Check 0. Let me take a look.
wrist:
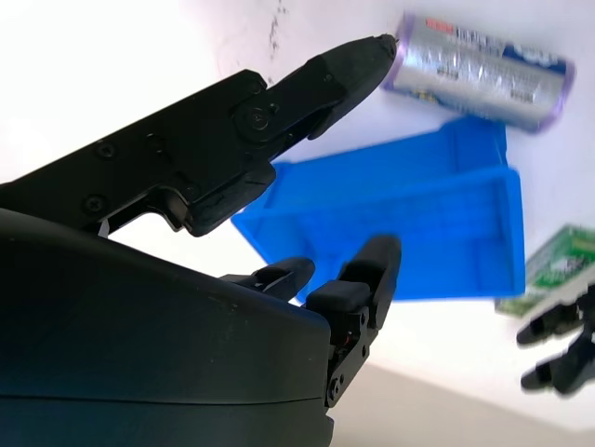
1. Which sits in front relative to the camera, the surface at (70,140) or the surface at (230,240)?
surface at (70,140)
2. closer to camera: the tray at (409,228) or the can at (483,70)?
can
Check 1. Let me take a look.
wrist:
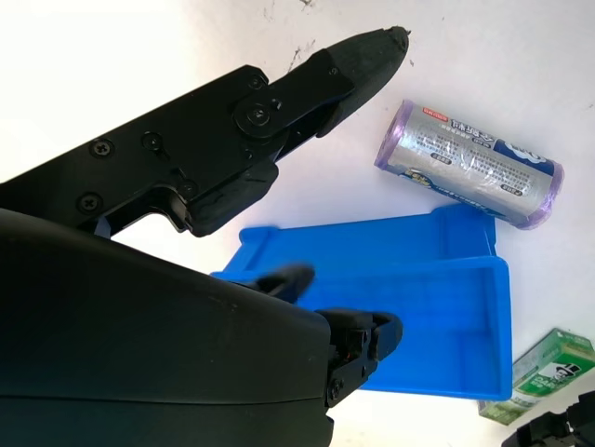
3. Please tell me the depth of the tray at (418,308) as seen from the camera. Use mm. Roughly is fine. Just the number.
378
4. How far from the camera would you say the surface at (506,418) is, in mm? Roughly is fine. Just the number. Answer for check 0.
728
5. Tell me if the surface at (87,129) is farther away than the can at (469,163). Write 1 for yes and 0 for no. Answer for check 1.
1
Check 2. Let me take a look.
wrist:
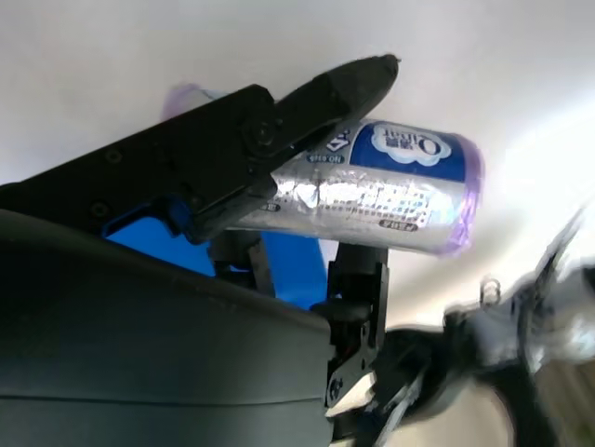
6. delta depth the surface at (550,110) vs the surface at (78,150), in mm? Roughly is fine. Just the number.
37
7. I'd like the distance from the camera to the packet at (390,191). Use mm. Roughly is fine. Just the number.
105
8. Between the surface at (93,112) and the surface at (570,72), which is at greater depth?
surface at (570,72)
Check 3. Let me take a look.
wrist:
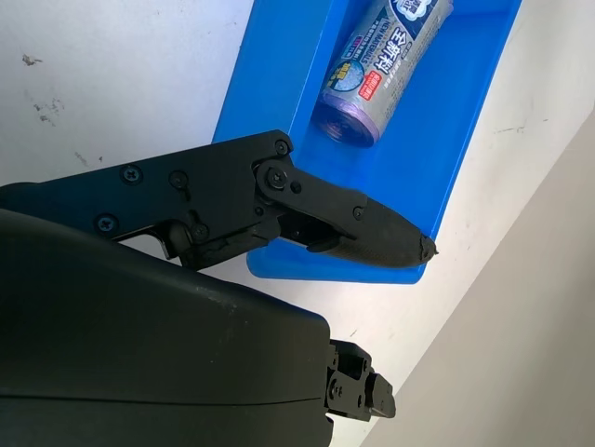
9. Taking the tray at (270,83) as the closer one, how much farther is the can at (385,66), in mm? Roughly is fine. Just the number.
38
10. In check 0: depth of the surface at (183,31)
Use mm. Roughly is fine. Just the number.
287
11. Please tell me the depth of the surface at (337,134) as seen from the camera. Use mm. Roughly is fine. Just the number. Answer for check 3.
254
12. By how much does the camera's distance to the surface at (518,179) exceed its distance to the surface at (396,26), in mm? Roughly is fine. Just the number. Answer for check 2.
110
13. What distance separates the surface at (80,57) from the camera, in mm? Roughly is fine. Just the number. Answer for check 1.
310
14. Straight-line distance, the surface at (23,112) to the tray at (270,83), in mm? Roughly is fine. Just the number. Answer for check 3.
106
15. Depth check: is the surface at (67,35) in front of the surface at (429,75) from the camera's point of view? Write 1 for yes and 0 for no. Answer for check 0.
0
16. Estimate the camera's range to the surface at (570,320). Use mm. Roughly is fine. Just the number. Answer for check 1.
334
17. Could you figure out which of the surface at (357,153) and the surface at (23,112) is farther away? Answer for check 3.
surface at (357,153)
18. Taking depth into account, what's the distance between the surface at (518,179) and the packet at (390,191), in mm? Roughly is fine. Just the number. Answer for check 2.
221
